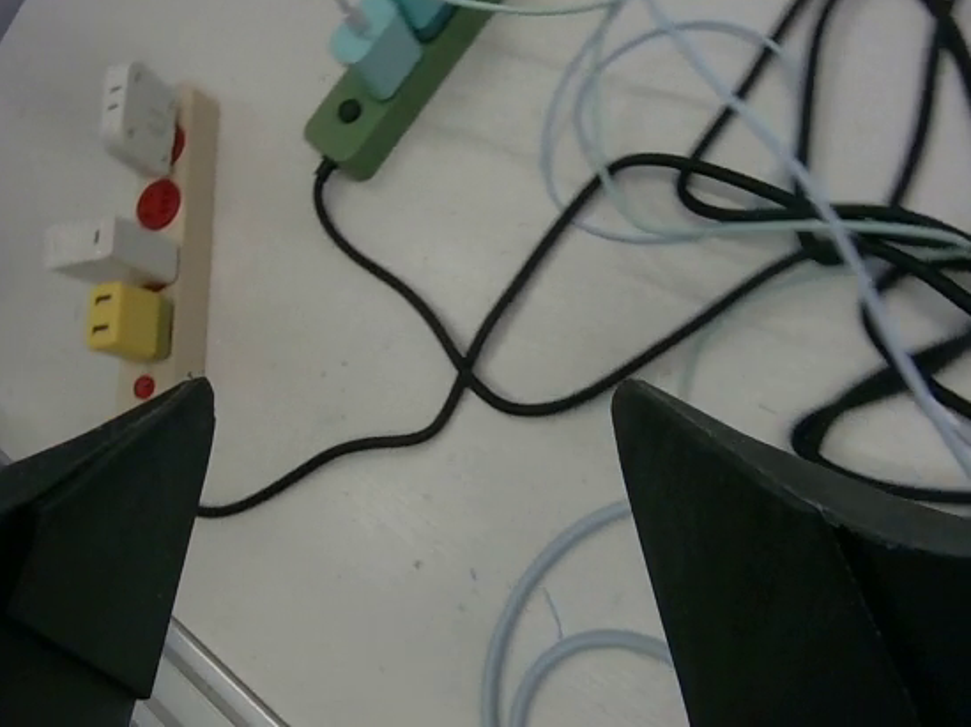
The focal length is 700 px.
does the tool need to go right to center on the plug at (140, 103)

No.

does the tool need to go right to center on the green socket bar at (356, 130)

No.

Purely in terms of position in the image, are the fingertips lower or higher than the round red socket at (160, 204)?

Lower.

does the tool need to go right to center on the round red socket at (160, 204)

No.

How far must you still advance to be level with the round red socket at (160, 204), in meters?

0.272

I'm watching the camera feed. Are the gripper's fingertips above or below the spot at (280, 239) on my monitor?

Below.

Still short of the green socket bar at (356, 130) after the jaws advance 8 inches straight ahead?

Yes.

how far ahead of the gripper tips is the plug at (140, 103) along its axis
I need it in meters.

0.298

